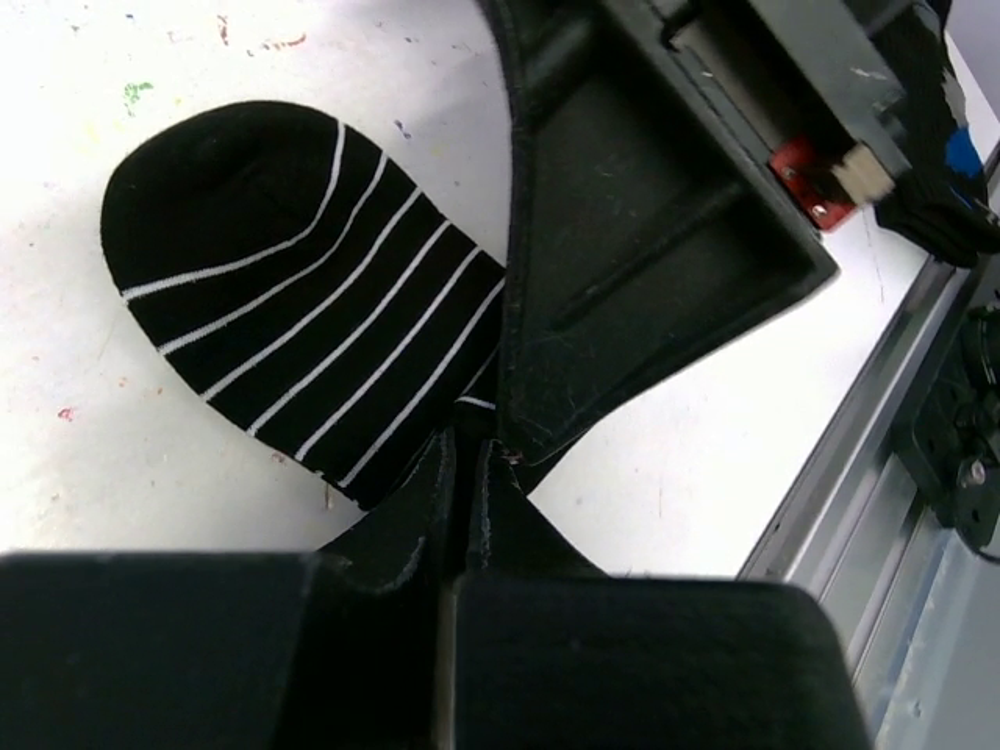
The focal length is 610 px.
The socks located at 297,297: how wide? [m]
Best guess: 0.093 meters.
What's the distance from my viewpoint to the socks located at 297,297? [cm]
Approximately 14.9 centimeters.
